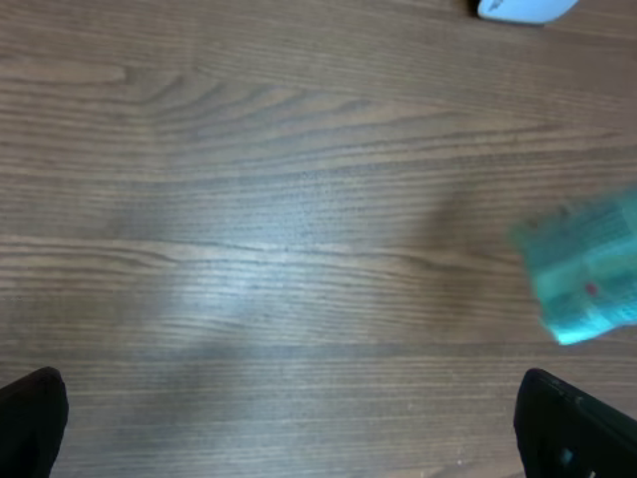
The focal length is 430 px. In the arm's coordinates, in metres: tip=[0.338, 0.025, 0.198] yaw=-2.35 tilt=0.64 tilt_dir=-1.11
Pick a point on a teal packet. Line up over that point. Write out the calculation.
Teal packet: pixel (615, 252)
Spot straight below the gripper: (210, 333)
Gap right in the picture ≈ 0.193 m
Gap up in the picture ≈ 0.048 m
Picture right, in the arm's axes = (cos(yaw), sin(yaw)) = (cos(-2.35), sin(-2.35)) = (-0.703, -0.711)
Picture up, in the arm's axes = (-sin(yaw), cos(yaw)) = (0.711, -0.703)
Move = gap right × picture right + gap up × picture up = 0.193 × (-0.703, -0.711) + 0.048 × (0.711, -0.703) = (-0.102, -0.171) m
Target = tip + move = (0.338, 0.025) + (-0.102, -0.171) = (0.236, -0.146) m
Length of the move = √((-0.102)² + (-0.171)²) = 0.199 m
Lined up before the move (within 0.02 m)? 0.199 ≥ 0.02, so no
